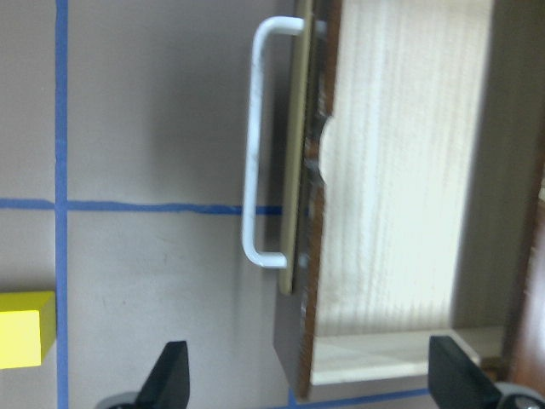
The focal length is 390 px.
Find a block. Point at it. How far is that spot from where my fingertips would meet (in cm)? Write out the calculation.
Where the fingertips would meet: pixel (305, 347), depth ≈ 16.0 cm
Block: pixel (27, 313), depth ≈ 32.8 cm
Ahead = object depth - fingertip depth = 32.8 - 16.0 = 16.8 cm
Right of the fingertips ≈ -21.8 cm
Down from the fingertips ≈ 3.2 cm
Straight-line distance = √(ahead² + right² + down²) = √(16.8² + (-21.8)² + 3.2²) = 27.7 cm
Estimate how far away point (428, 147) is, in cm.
32.5
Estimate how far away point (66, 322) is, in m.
0.384
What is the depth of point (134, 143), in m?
0.379
